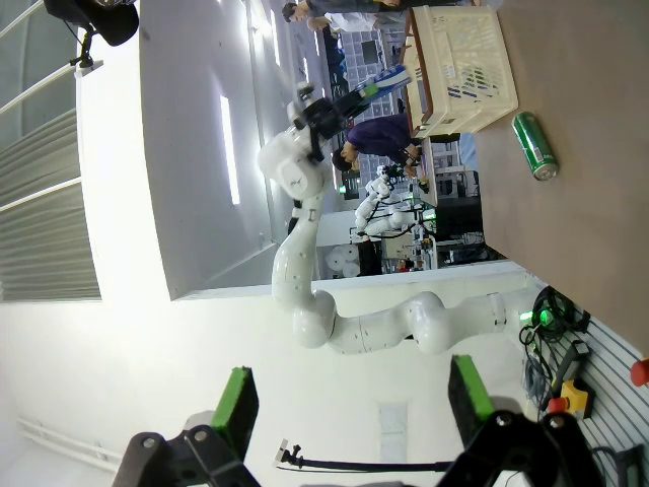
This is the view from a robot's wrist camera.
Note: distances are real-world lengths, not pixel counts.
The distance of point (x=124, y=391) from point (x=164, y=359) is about 45 centimeters.
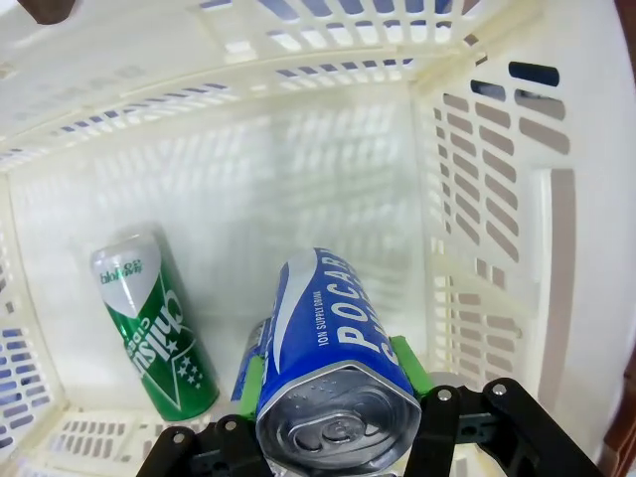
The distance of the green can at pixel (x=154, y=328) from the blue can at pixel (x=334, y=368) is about 16 centimeters.
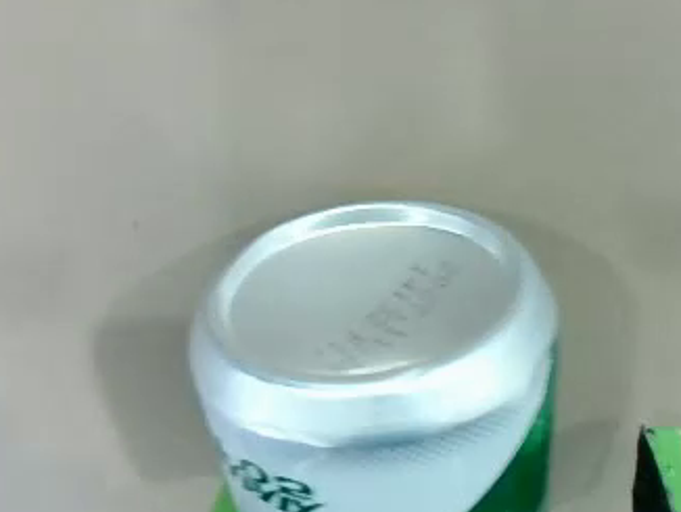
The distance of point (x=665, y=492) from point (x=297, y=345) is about 7 centimeters.
